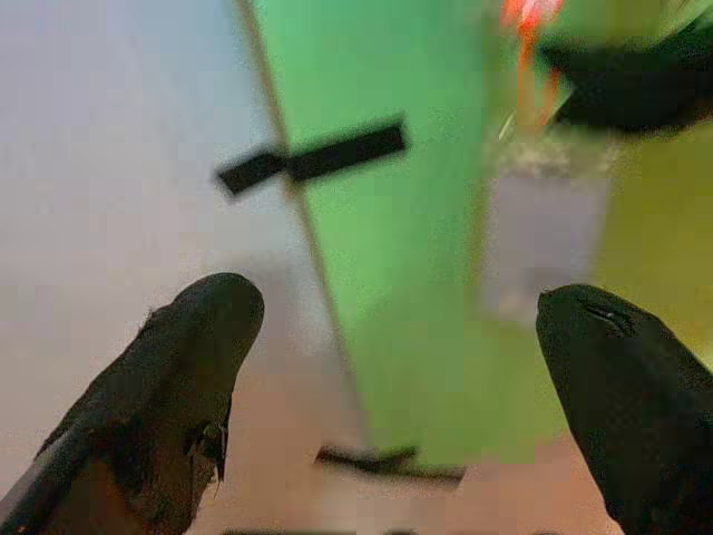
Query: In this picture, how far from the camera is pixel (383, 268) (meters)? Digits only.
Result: 0.259
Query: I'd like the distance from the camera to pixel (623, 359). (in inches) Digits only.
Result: 2.8
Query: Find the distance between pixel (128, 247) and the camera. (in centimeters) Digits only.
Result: 23.2
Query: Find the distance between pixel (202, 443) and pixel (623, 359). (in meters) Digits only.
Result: 0.067
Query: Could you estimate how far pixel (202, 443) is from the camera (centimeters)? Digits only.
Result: 7.1
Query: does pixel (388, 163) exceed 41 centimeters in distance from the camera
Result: nope
